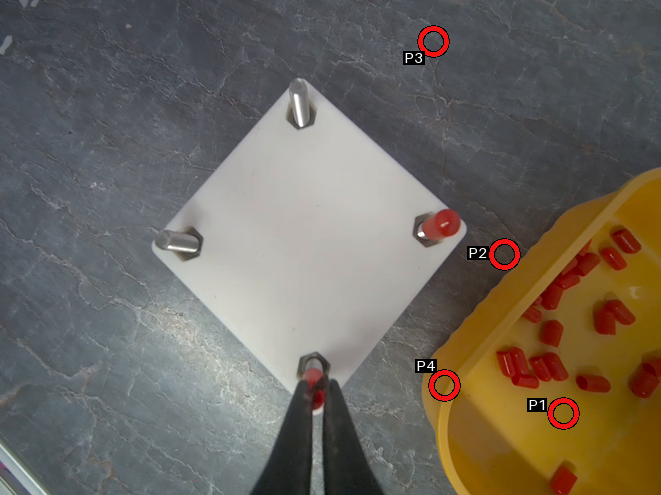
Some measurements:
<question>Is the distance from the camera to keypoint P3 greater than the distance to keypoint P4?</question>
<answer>Yes.</answer>
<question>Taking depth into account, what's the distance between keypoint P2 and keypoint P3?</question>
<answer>18.9 cm.</answer>
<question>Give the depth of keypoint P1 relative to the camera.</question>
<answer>23.5 cm.</answer>
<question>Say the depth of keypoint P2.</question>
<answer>24.4 cm.</answer>
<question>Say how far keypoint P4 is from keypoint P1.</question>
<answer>13.7 cm.</answer>
